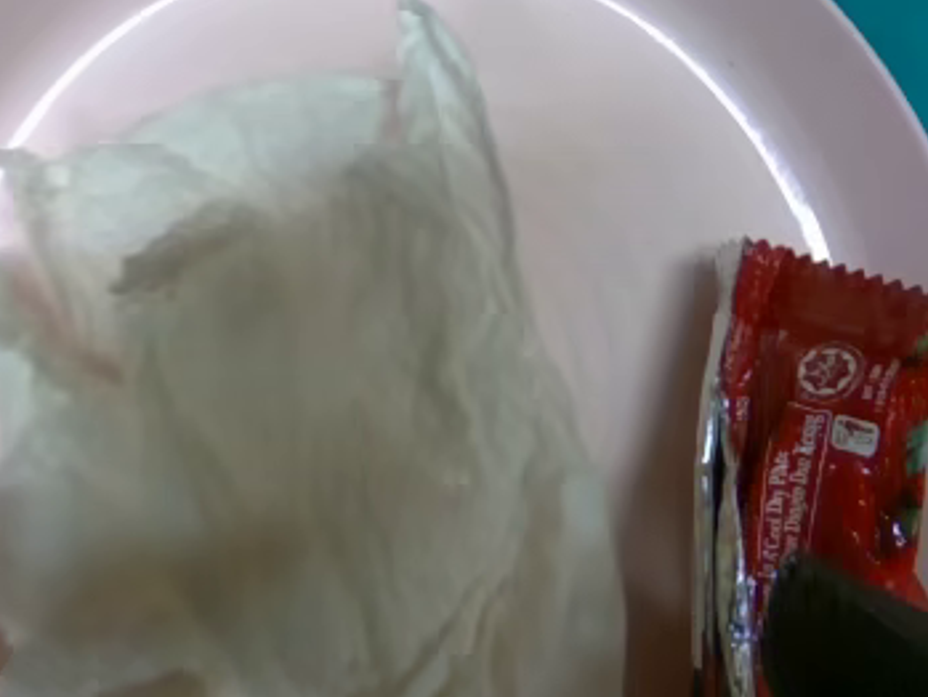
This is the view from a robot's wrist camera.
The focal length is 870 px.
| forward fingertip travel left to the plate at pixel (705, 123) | 0.083 meters |
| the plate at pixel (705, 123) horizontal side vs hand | right |
